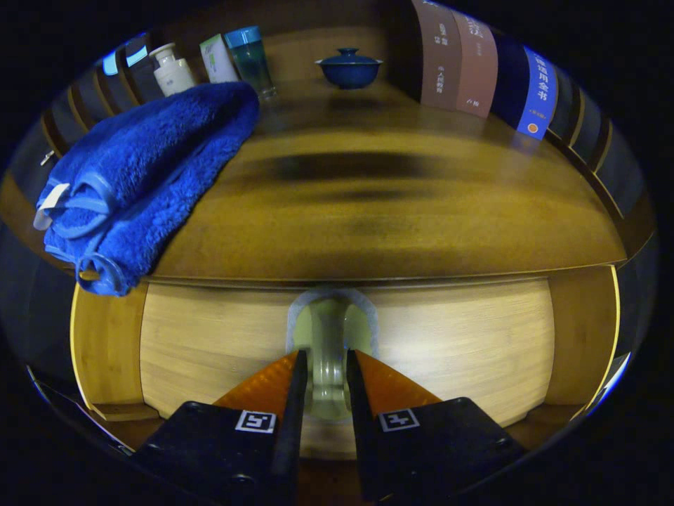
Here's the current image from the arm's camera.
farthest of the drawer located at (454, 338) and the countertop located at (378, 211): drawer
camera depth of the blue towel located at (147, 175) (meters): 0.072
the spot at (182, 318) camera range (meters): 0.197
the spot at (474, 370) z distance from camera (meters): 0.158
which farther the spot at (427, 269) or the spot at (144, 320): spot at (144, 320)
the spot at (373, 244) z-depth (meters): 0.087
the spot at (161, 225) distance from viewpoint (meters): 0.087
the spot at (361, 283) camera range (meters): 0.082
